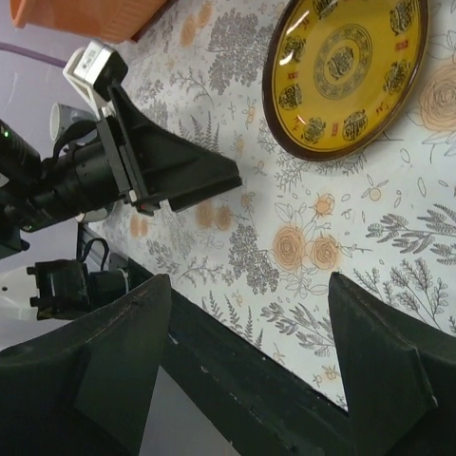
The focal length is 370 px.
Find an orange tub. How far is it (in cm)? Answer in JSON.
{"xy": [114, 21], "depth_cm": 52.2}
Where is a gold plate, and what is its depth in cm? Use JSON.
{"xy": [344, 57], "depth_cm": 28.3}
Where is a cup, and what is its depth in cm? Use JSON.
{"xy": [64, 116], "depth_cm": 66.2}
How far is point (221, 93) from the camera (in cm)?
41.8
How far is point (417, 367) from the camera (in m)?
0.069
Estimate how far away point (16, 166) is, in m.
0.282
